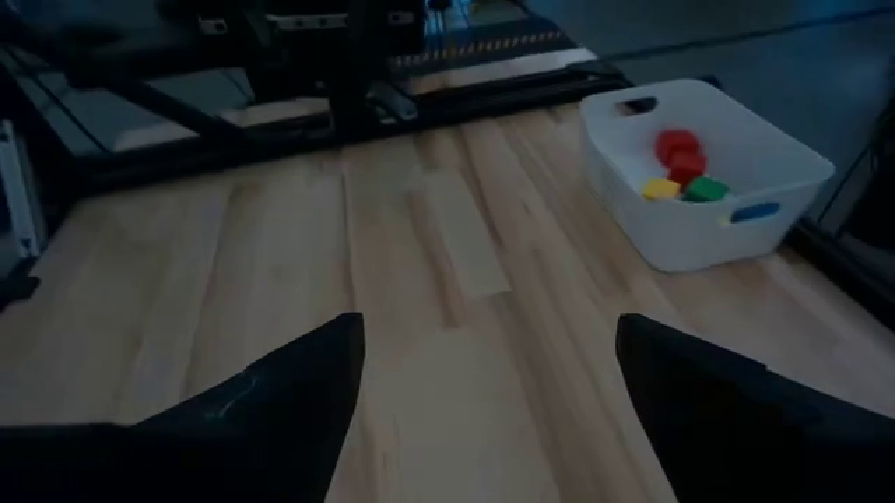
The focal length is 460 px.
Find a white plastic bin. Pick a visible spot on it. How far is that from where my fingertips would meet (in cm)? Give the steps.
Where the fingertips would meet: pixel (496, 331), depth ≈ 10.9 cm
White plastic bin: pixel (691, 236), depth ≈ 35.5 cm
Ahead = object depth − fingertip depth = 35.5 − 10.9 = 24.6 cm
Right of the fingertips ≈ 17.7 cm
Down from the fingertips ≈ -3.2 cm
Distance = √(ahead² + right² + down²) = √(24.6² + 17.7² + (-3.2)²) = 30.5 cm
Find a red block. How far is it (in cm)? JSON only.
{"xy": [678, 140], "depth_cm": 47.7}
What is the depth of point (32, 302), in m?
0.437
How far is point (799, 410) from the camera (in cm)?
6.2
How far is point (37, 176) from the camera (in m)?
0.523
